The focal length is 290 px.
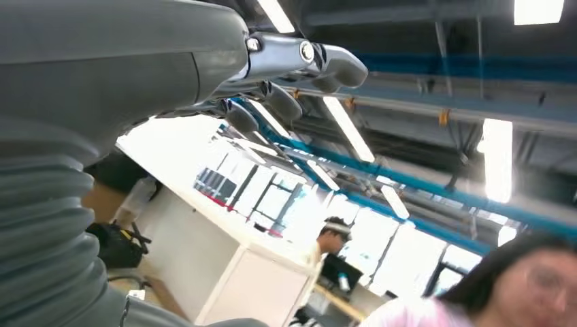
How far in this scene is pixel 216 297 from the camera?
1.356ft
